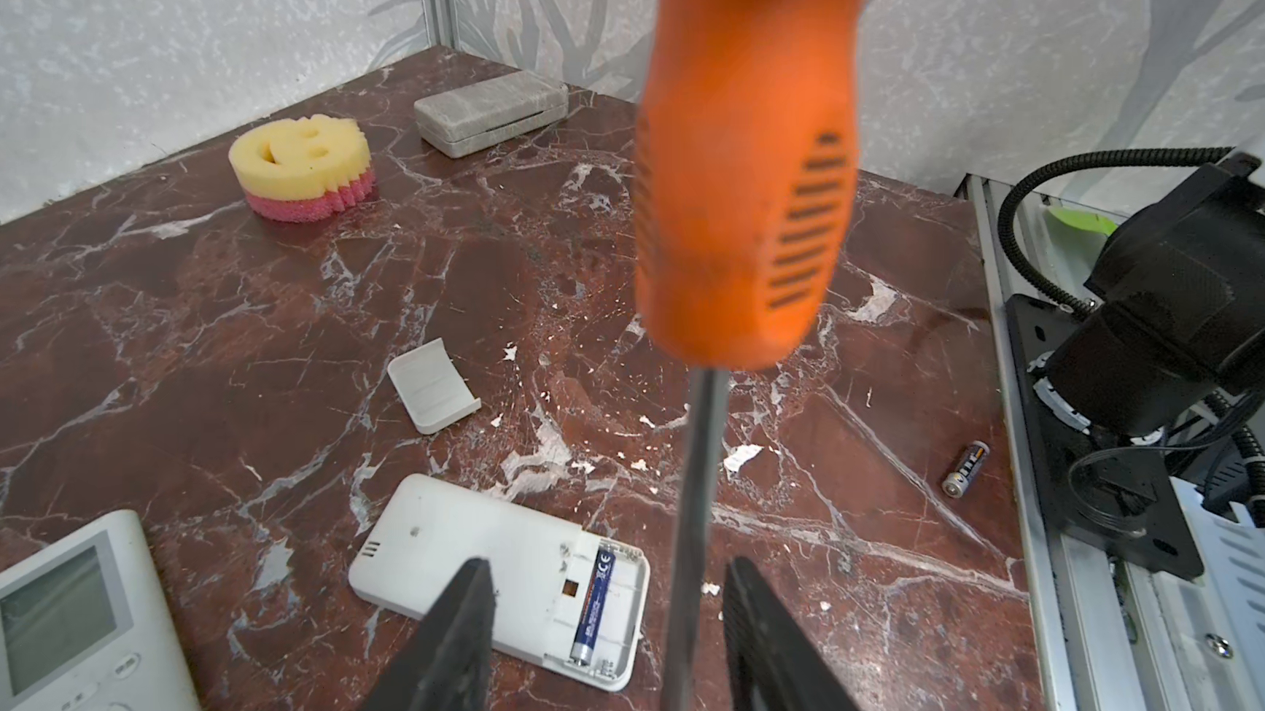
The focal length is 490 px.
Q: Someone sharing the camera's viewpoint is told to glance toward the white remote control. With 12 o'clock straight ahead, should they glance nearer 9 o'clock or 3 o'clock? Return JSON.
A: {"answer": "9 o'clock"}
Q: Would rotating the camera to the right push the white remote control further from the centre of view? Return JSON.
A: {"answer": "yes"}
Q: Suppose a robot must pull the small white cover at 434,393, not push it, so it ends up further off-centre in the image. Which side of the small white cover at 434,393 should the gripper hold, right or left? Return JSON.
A: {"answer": "left"}
